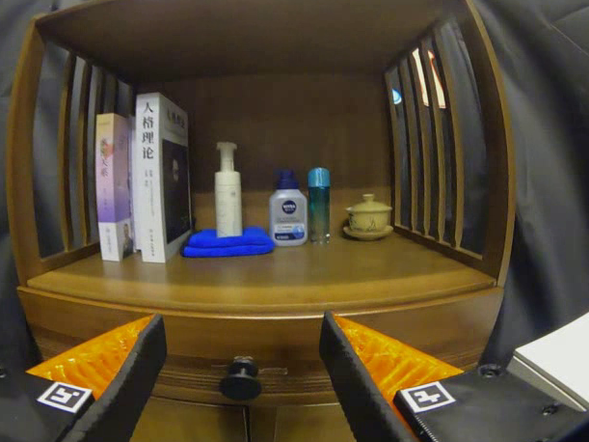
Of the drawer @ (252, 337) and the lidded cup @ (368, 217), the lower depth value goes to the drawer.
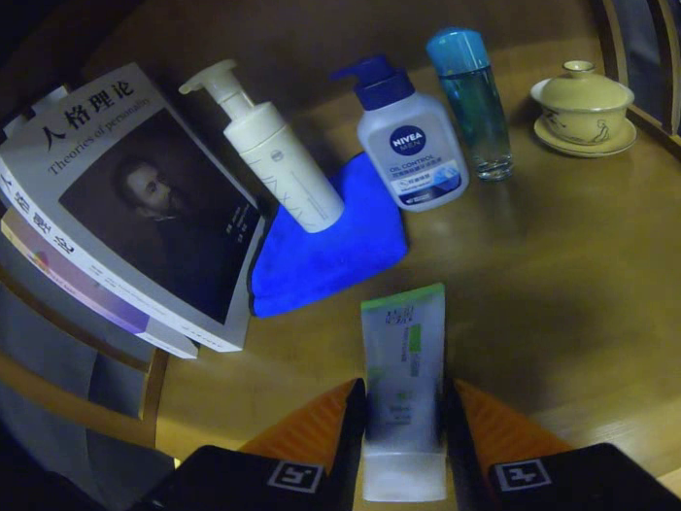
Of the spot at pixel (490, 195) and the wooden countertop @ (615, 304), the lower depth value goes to the wooden countertop @ (615, 304).
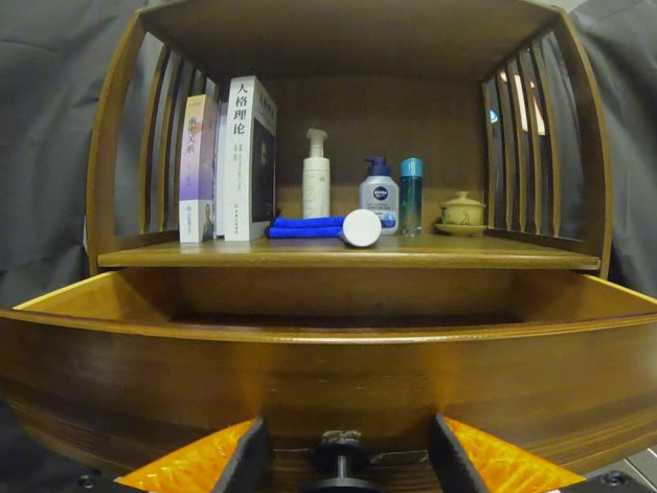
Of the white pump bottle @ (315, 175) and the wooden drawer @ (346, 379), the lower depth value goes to the wooden drawer.
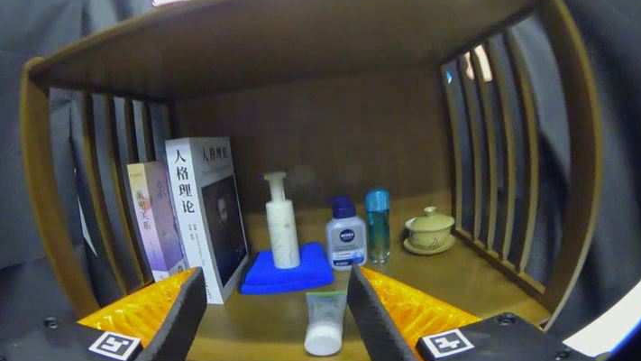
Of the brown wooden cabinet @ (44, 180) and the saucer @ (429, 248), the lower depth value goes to the brown wooden cabinet.
